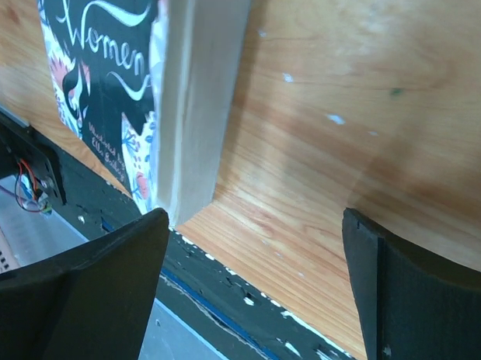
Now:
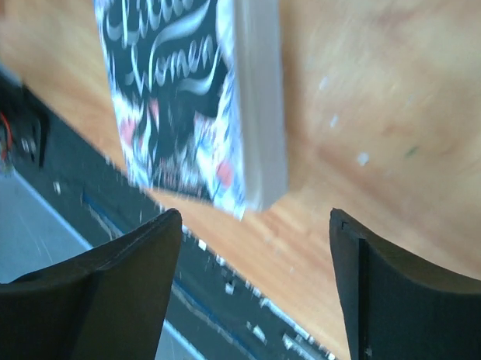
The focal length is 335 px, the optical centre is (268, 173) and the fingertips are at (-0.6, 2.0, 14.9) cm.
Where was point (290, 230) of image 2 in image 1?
[284, 228]
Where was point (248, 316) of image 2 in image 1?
[275, 330]
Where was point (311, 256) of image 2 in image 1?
[316, 256]
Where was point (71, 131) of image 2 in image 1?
[75, 161]
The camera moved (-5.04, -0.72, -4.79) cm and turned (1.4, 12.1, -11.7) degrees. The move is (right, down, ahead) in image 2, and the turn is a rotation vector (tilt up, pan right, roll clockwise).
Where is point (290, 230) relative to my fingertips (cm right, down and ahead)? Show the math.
In image 1: (284, 228)
Lens distortion: small
Corrected for the turn = (284, 228) rotated by (-1.4, -12.1, 11.7) degrees = (200, 232)
Parallax in x = 200 - 290 = -90 px
Pixels from centre = 200 - 268 = -68 px
Depth = (focal length * move right - pixels from centre * move ahead) / parallax = (335 * (-5.04) - (-68) * (-4.79)) / (-90) = (-1688.4 - 325.72) / (-90) = -2014.12 / (-90) = 22.4 cm
Right of the camera = (x - centre x) * depth / focal length = (290 - 268) * 22.4 / 335 = 1.5 cm
Down from the camera = (y - centre y) * depth / focal length = (230 - 173) * 22.4 / 335 = 3.8 cm
From the fingertips = (right, down, depth) - fingertips = (1.5, 3.8, 22.4) - (-0.6, 2.0, 14.9) = (2.1, 1.8, 7.5) cm
Between the fingers? no
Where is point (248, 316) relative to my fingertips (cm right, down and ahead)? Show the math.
In image 1: (275, 330)
Lens distortion: small
Corrected for the turn = (275, 330) rotated by (-1.4, -12.1, 11.7) degrees = (169, 335)
Parallax in x = 169 - 248 = -79 px
Pixels from centre = 169 - 268 = -99 px
Depth = (focal length * move right - pixels from centre * move ahead) / parallax = (335 * (-5.04) - (-99) * (-4.79)) / (-79) = (-1688.4 - 474.21) / (-79) = -2162.61 / (-79) = 27.4 cm
Right of the camera ≈ -1.6 cm
Down from the camera ≈ 11.8 cm
From the fingertips = (right, down, depth) - fingertips = (-1.6, 11.8, 27.4) - (-0.6, 2.0, 14.9) = (-1.0, 9.8, 12.5) cm
Between the fingers? no
